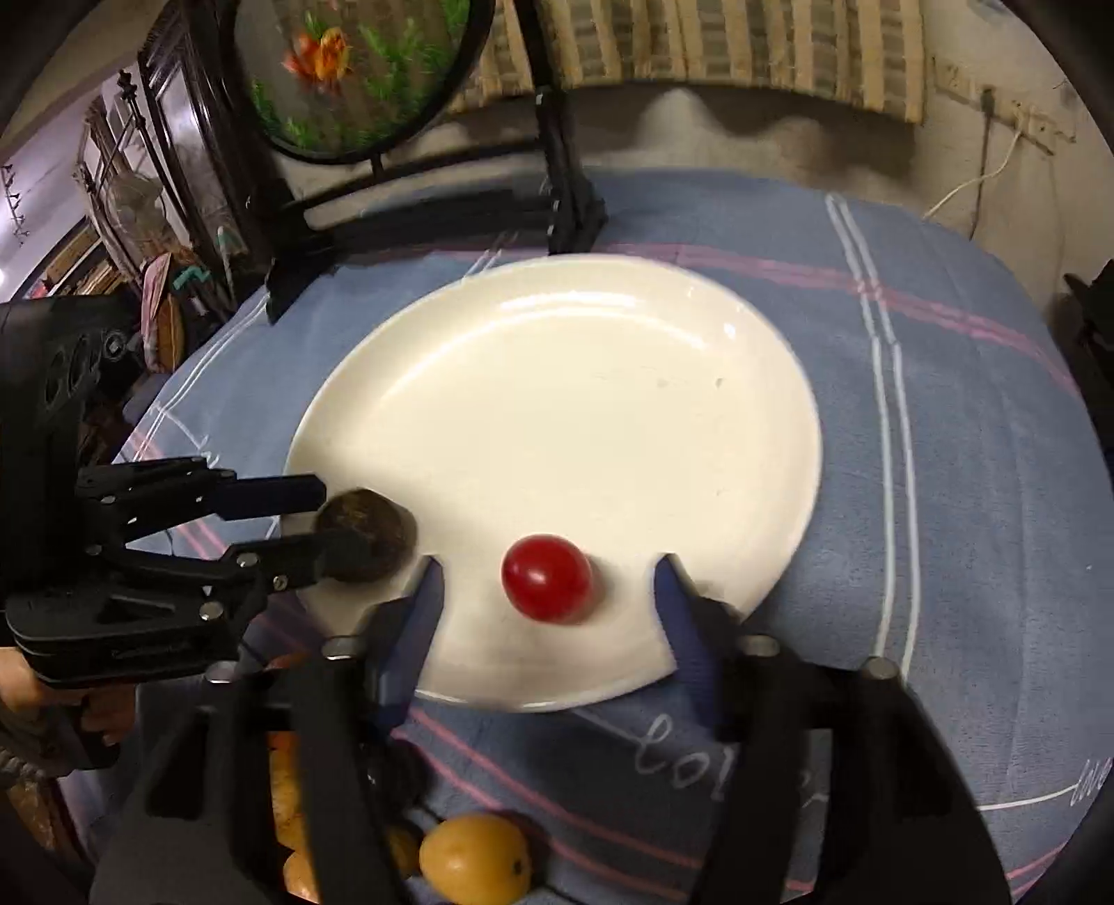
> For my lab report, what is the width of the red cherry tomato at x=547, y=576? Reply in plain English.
The width across the red cherry tomato at x=547, y=576 works out to 3.1 cm.
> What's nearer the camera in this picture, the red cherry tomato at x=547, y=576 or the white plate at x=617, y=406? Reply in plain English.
In the comparison between the red cherry tomato at x=547, y=576 and the white plate at x=617, y=406, the closer to the camera is the red cherry tomato.
